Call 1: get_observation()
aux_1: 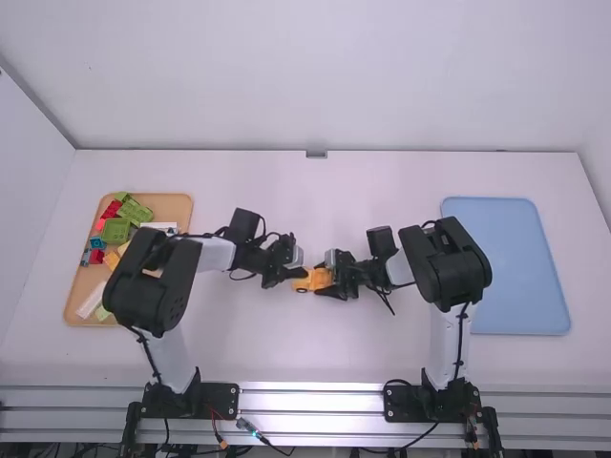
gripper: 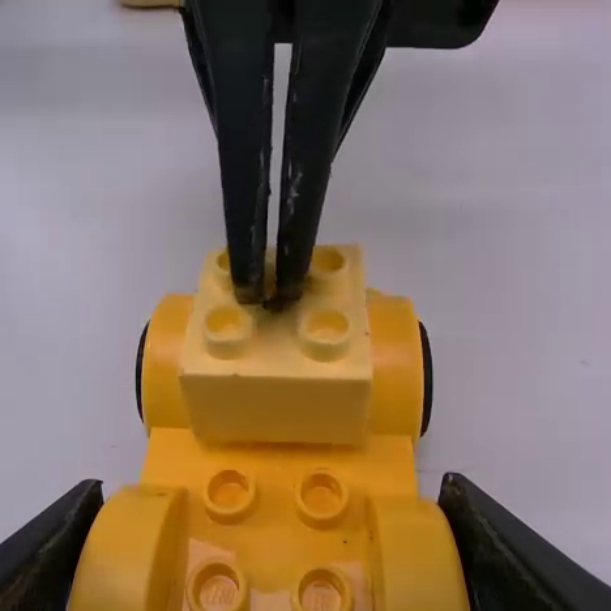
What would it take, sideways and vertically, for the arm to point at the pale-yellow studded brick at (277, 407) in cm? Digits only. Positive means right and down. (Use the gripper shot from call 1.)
(+0.1, -2.2)

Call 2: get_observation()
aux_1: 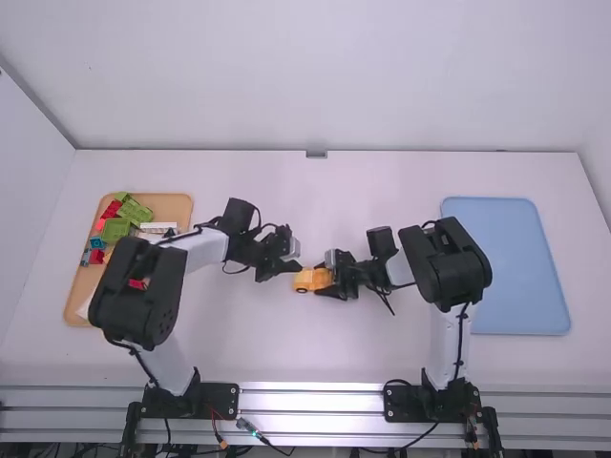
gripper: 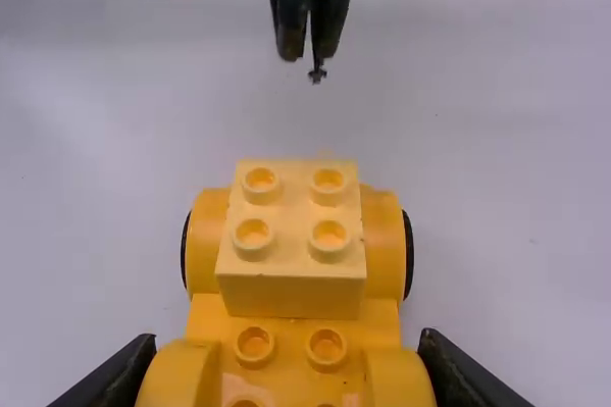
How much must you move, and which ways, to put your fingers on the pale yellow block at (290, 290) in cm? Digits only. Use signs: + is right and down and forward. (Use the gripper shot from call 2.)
(+0.0, -1.9, +0.0)

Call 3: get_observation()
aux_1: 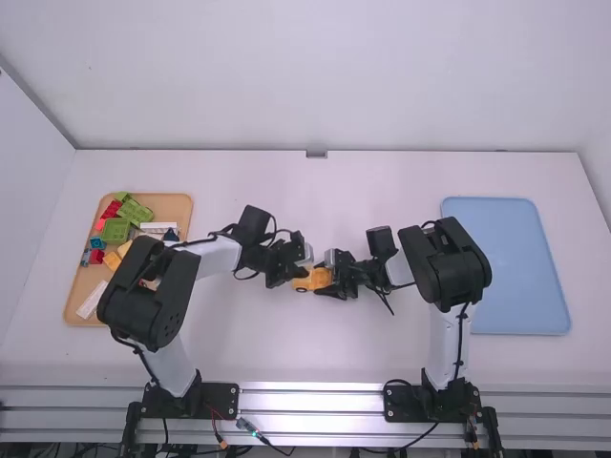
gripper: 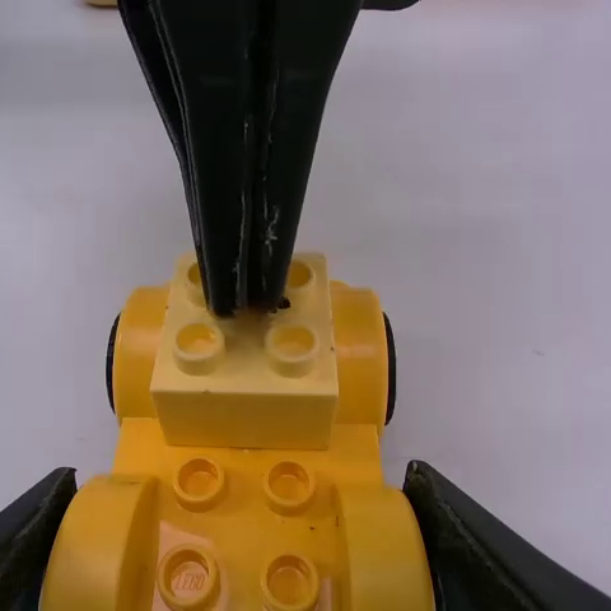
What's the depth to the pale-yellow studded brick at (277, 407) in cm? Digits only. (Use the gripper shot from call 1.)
8.6

